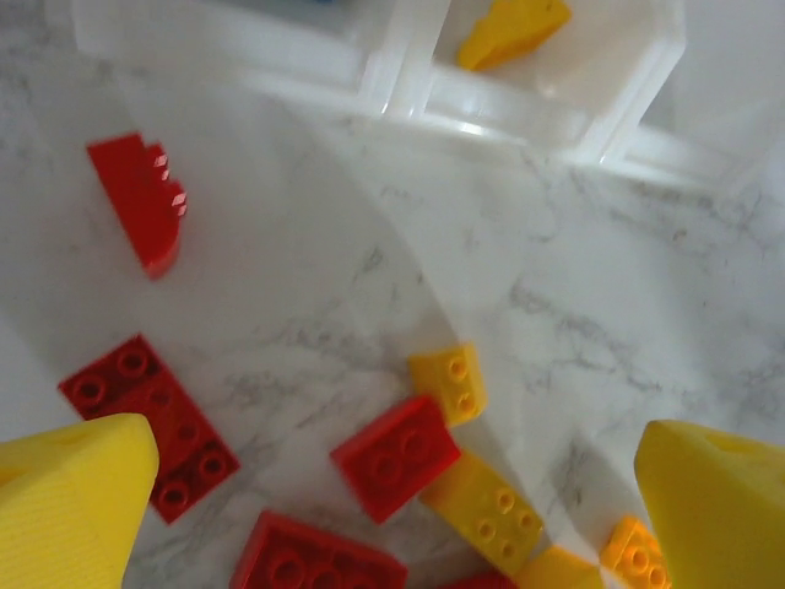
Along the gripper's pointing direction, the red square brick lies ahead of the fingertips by 8 centimetres.
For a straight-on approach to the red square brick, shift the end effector 0 centimetres right and 9 centimetres down.
